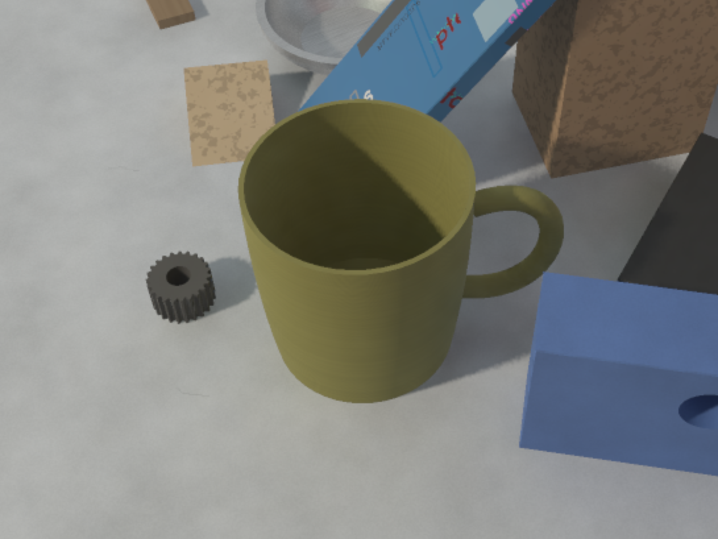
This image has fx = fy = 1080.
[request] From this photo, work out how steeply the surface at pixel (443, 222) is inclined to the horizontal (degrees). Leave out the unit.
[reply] 87
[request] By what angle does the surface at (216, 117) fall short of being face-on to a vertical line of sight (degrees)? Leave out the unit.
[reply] 21
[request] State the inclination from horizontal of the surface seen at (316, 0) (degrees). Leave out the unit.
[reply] 39
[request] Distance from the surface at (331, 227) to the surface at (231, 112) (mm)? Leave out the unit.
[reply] 103
